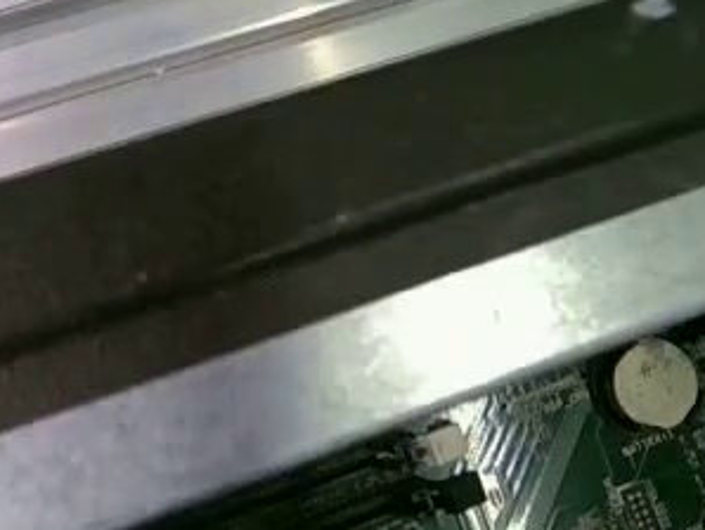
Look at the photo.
(1) I want to know how far the case wall at column 223, row 360 is from the camera.
Solution: Approx. 48 millimeters.
(2) camera to point column 632, row 320 distance pls
Solution: Approx. 55 millimeters.
(3) I'd like the distance from the camera to point column 417, row 391.
Solution: Approx. 51 millimeters.
(4) How much farther off is point column 48, row 100 than point column 24, row 495?
Solution: Approx. 170 millimeters.
(5) What's the depth of point column 495, row 356 in this frame?
Solution: Approx. 52 millimeters.
(6) Estimate the distance between the camera and point column 306, row 20.
Solution: Approx. 234 millimeters.
(7) what depth is point column 578, row 460 at
Solution: Approx. 215 millimeters.
